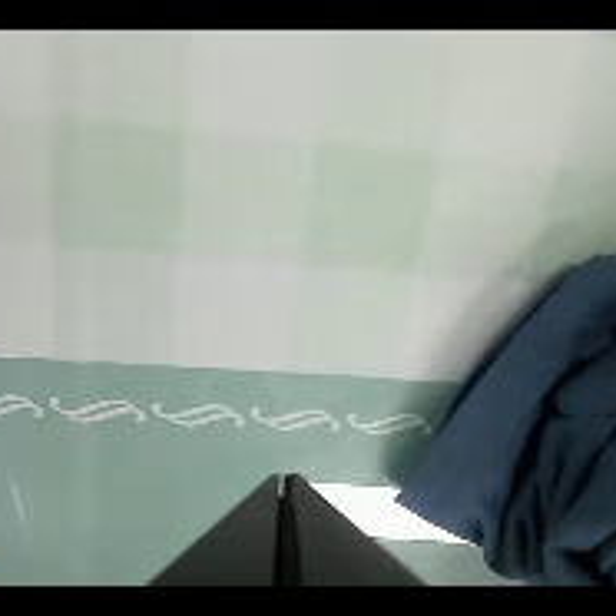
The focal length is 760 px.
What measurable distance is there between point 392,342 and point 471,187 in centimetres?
6.2

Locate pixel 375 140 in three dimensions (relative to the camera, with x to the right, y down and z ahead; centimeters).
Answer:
(2.2, -5.4, 25.1)

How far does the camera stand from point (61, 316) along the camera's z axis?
0.256m

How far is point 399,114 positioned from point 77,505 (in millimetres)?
186

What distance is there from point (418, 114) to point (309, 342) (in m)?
0.087

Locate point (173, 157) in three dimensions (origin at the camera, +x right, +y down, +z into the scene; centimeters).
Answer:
(-4.3, -4.8, 24.2)

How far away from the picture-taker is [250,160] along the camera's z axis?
0.809 ft

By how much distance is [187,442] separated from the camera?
0.932ft

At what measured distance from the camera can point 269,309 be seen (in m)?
0.268

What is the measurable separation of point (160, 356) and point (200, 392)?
0.069 feet

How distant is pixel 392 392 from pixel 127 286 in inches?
4.22

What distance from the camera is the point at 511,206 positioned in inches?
10.59

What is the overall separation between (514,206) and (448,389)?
0.073 meters

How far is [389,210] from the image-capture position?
0.858 feet

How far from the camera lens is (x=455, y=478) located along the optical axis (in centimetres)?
30.0

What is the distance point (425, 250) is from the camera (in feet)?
0.884

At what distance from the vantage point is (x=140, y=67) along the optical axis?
0.757 feet

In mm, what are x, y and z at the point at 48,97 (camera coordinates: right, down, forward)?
(-78, -63, 229)
